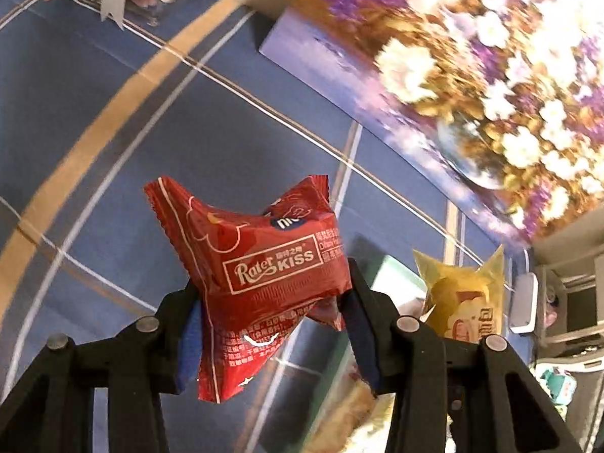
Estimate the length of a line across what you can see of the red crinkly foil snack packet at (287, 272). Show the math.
True size ≈ 4.8 cm
Edge pixels: (198, 289), (348, 262)
Size in pixels = sqrt((348 - 198)^2 + (289 - 262)^2) = 152 px
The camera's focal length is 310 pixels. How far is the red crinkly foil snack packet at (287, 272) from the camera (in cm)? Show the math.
Depth = focal length * true size / size in pixels = 310 * 4.8 / 152 = 9.8 cm
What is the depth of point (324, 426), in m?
0.21
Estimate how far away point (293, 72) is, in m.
0.36
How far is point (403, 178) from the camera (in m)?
0.40
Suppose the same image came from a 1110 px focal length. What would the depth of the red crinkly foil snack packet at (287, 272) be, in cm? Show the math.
Depth = focal length * true size / size in pixels = 1110 * 4.8 / 152 = 35.1 cm
